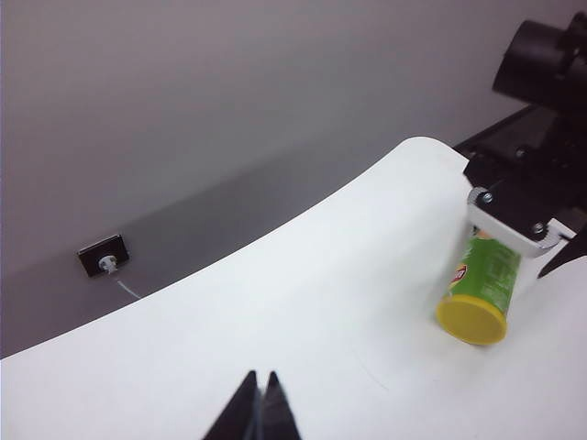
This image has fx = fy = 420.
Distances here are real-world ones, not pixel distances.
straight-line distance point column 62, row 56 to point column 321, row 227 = 0.431 m.
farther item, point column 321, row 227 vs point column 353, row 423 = Point column 321, row 227.
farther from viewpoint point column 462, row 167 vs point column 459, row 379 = Point column 462, row 167.
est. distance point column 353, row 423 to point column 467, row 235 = 0.300 m.
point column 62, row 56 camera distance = 0.581 m.
